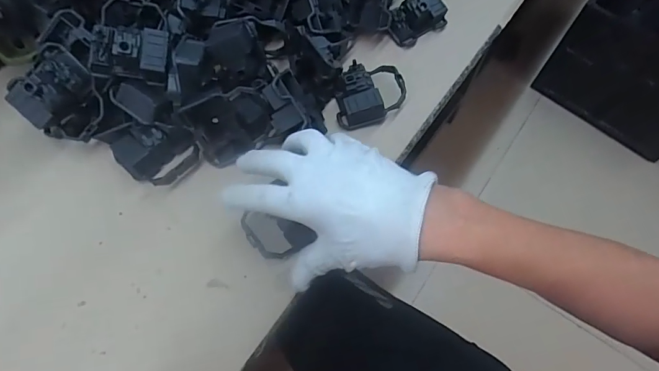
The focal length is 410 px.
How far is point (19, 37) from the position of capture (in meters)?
0.38

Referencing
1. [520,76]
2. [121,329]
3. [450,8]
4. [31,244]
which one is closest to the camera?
[121,329]

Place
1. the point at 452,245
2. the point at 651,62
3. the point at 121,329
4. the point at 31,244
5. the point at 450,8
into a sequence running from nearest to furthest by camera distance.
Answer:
the point at 452,245
the point at 121,329
the point at 31,244
the point at 450,8
the point at 651,62

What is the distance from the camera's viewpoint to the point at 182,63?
0.36 m

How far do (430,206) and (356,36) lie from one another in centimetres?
28.0

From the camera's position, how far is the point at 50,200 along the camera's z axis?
0.39 metres

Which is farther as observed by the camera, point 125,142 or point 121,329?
point 125,142

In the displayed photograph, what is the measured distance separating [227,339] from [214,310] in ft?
0.09

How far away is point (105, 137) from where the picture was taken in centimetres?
39.4

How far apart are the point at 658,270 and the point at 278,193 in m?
0.26

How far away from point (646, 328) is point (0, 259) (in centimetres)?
51.7

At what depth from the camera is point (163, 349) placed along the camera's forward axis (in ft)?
1.09

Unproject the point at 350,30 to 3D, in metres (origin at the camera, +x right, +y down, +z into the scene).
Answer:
(0.023, -0.176, 0.462)

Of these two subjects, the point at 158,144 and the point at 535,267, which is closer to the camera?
the point at 535,267

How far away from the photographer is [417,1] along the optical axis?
1.492ft

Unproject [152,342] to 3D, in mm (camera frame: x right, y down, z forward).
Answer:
(-145, 129, 335)

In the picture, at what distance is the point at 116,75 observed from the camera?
37.1 cm

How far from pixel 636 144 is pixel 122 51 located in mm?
1388

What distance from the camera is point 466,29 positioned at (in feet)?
1.79

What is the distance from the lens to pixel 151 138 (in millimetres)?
381

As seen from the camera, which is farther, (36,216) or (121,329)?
(36,216)

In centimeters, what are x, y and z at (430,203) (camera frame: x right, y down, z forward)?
(6.8, 1.2, 27.4)

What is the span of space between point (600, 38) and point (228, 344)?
1253mm
